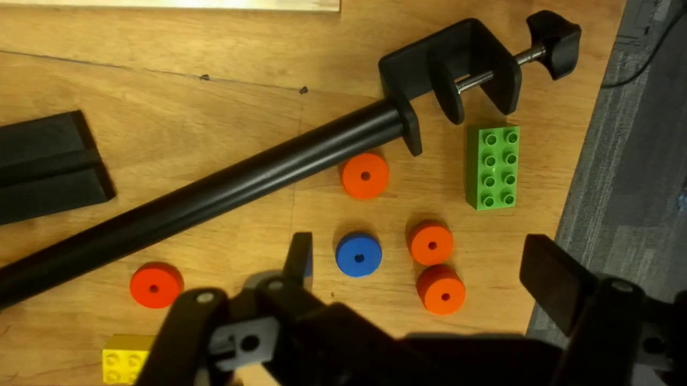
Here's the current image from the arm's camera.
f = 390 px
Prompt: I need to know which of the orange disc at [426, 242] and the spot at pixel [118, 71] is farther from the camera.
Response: That's the orange disc at [426, 242].

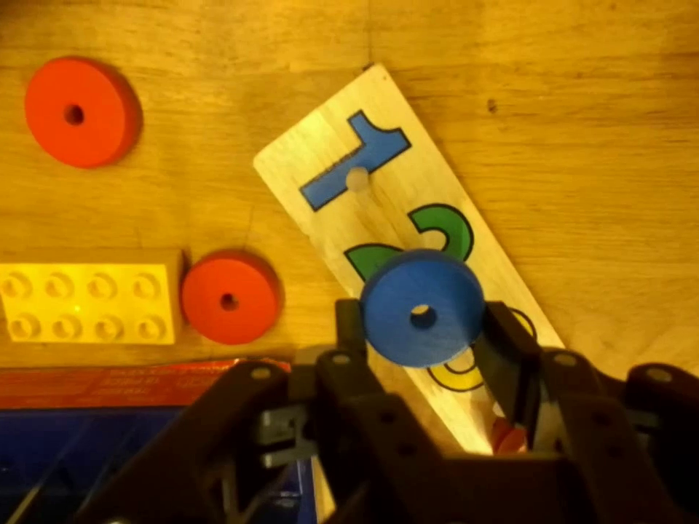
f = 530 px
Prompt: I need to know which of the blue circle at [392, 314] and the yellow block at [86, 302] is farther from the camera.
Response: That's the yellow block.

